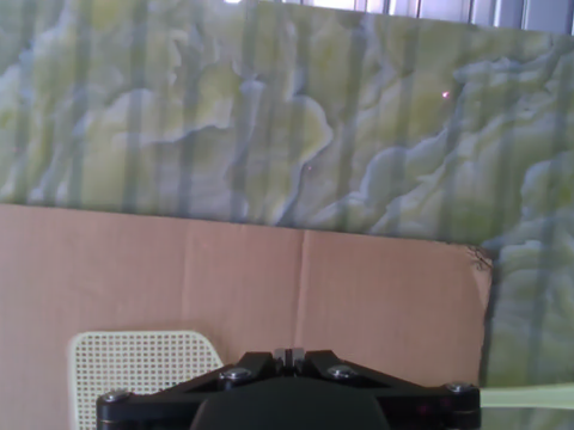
Would you say the spot at (490, 40) sits under 0.9 m away from the camera? Yes or no? Answer: Yes
Would you say the spot at (344, 166) sits under 0.2 m away from the camera? Yes or no? Answer: No
Would you say the spot at (428, 157) sits under 0.2 m away from the camera? Yes or no? Answer: No
Would you say the spot at (489, 103) sits under 0.6 m away from the camera? Yes or no? Answer: Yes
Would you say the spot at (372, 44) sits under 0.97 m away from the camera? Yes or no? Answer: Yes
Would you say the spot at (301, 321) sits under 0.22 m away from the camera? Yes or no? Answer: No
Range to the spot at (553, 179)? Answer: 0.401 m
Estimate how far the spot at (344, 166) lies from the spot at (489, 103) in the physical scene. Answer: 0.117 m
